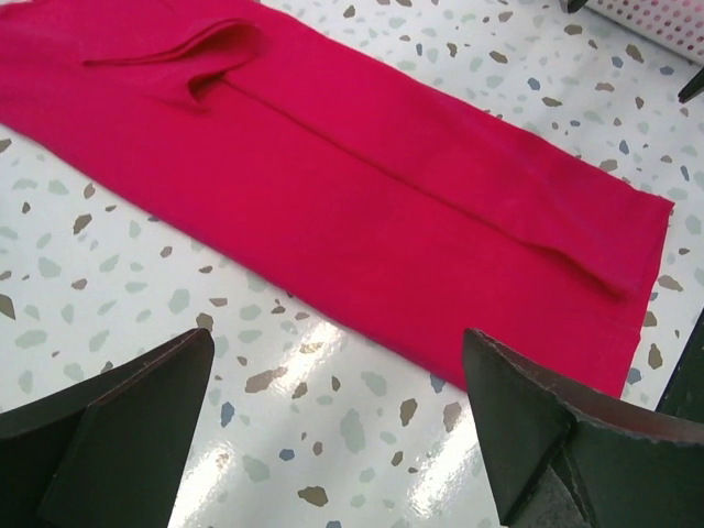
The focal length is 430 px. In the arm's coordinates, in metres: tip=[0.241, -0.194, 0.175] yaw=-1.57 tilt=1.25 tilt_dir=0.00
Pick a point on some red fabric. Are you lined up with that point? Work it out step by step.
Red fabric: pixel (424, 220)
Where the gripper would land if lowered straight down: (339, 395)
Error right in the picture ≈ 0.066 m
Error up in the picture ≈ 0.137 m
Picture right, in the arm's axes = (cos(yaw), sin(yaw)) = (cos(-1.57), sin(-1.57)) = (0.001, -1.000)
Picture up, in the arm's axes = (-sin(yaw), cos(yaw)) = (1.000, 0.001)
Move = error right * picture right + error up * picture up = 0.066 * (0.001, -1.000) + 0.137 * (1.000, 0.001) = (0.137, -0.066) m
Goal = tip + move = (0.241, -0.194) + (0.137, -0.066) = (0.378, -0.260) m
Length of the move = sqrt(0.137^2 + (-0.066)^2) = 0.152 m
Lined up (within 0.02 m)? 0.152 >= 0.02, so no
